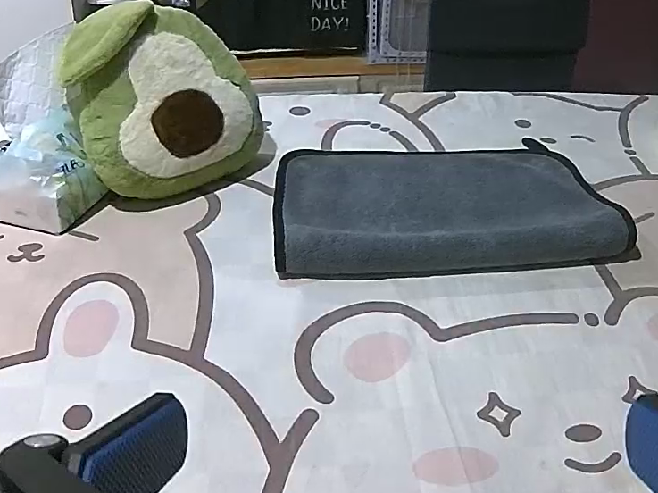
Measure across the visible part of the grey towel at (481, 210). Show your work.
Real size ≈ 29.7 cm
Edge pixels: (274, 215), (621, 208)
Size in pixels = √((621 - 274)² + (215 - 208)²) = 347 px
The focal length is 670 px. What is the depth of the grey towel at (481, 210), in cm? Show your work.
Distance from the camera = focal length · real size / size in pixels = 670 · 29.7 / 347 = 57.3 cm
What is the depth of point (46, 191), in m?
0.519
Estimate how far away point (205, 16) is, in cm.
217.3
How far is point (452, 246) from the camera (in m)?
0.522
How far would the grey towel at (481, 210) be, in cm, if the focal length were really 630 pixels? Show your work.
Distance from the camera = focal length · real size / size in pixels = 630 · 29.7 / 347 = 53.9 cm
